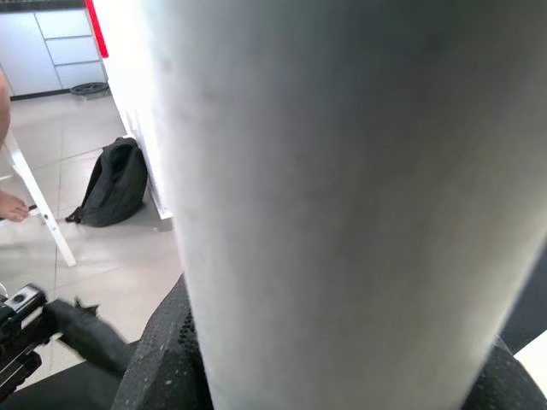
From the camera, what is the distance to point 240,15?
0.124 feet

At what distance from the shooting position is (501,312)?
0.195ft

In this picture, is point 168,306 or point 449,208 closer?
point 449,208

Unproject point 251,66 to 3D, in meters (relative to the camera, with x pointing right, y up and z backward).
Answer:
(-0.003, 0.016, -0.039)

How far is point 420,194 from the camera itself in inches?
1.70

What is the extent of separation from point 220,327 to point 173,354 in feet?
0.040

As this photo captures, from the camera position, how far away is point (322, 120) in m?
0.040

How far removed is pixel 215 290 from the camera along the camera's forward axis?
56 millimetres

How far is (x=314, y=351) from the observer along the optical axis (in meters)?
0.056

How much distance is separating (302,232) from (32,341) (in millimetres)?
231

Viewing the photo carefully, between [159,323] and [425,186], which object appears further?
[159,323]

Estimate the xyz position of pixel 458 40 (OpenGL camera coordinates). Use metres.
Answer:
(0.020, 0.018, -0.037)

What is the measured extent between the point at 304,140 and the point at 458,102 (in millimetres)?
18

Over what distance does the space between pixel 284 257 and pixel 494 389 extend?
0.048 m

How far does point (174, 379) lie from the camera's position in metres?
0.061

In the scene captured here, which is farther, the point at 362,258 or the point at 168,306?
the point at 168,306

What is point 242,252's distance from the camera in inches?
1.95

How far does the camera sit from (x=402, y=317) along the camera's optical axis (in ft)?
0.173

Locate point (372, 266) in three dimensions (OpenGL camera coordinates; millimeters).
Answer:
(13, -8, -48)

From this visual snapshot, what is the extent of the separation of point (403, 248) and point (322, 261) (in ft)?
0.036

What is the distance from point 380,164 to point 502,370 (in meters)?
0.051
